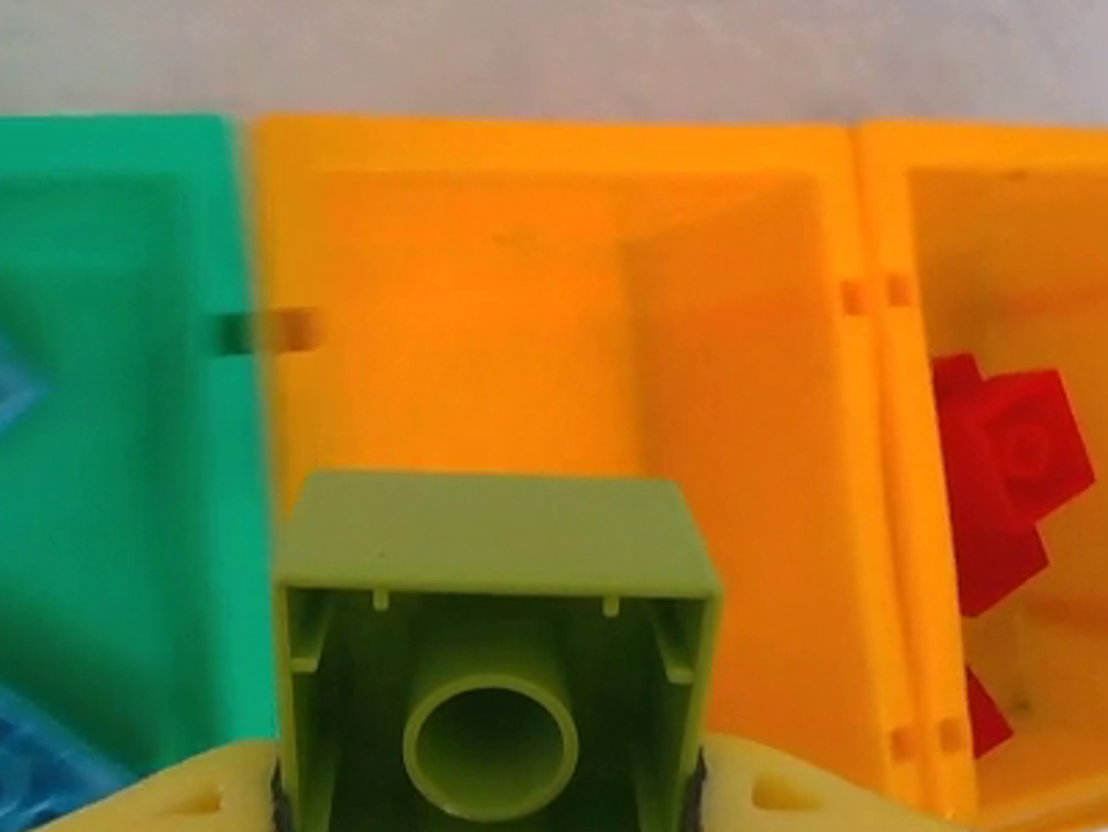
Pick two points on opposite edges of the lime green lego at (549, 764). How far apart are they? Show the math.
Physical span ≈ 2.9 cm
Edges: (283, 764), (694, 764)
Span in the image = 694 - 283 = 411 px
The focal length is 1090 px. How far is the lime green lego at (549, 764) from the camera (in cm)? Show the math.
Distance from the camera = focal length * physical span / span in the image = 1090 * 2.9 / 411 = 7.7 cm
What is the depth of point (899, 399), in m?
0.212
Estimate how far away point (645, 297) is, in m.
0.274
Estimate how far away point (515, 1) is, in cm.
27.6
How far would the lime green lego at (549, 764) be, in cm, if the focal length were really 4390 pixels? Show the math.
Distance from the camera = focal length * physical span / span in the image = 4390 * 2.9 / 411 = 31.0 cm
